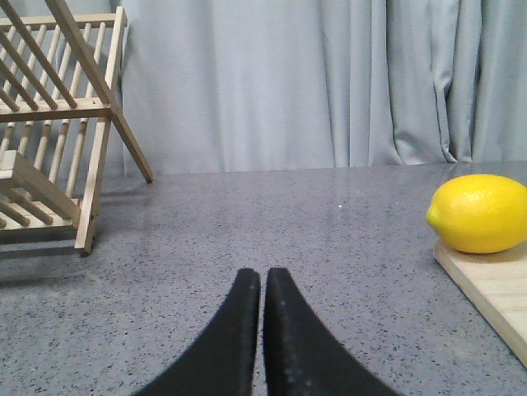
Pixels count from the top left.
<question>How far are the gripper fingertips from the lemon at (479,214)?</question>
<answer>approx. 257 millimetres</answer>
<question>Is the wooden board at (494,288) left or right of the gripper, and by how much?</question>
<answer>right by 167 millimetres</answer>
<question>How far ahead of the fingertips is the wooden board at (494,288), measured along the gripper's pointing direction?</question>
<answer>approx. 148 millimetres</answer>
